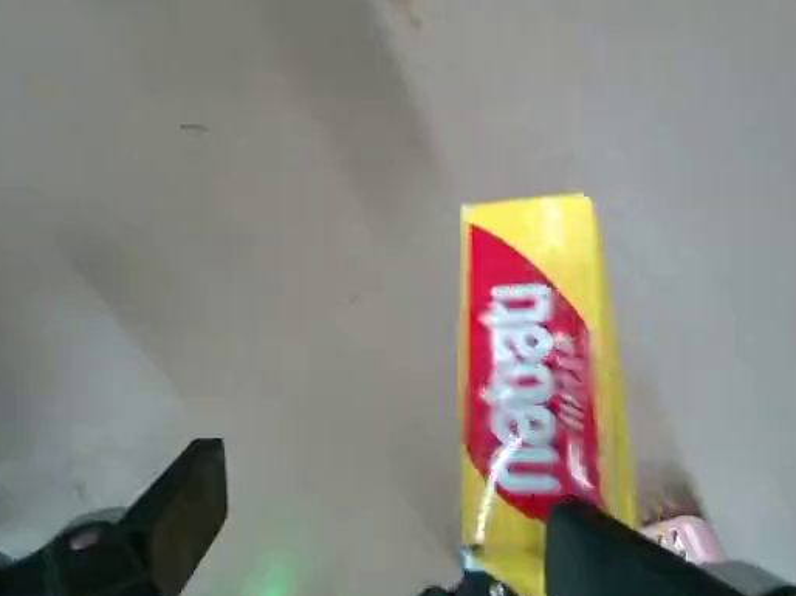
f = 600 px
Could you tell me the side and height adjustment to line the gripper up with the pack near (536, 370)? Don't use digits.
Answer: Three centimetres to the right and two centimetres up.
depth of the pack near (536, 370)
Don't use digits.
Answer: Sixteen centimetres.
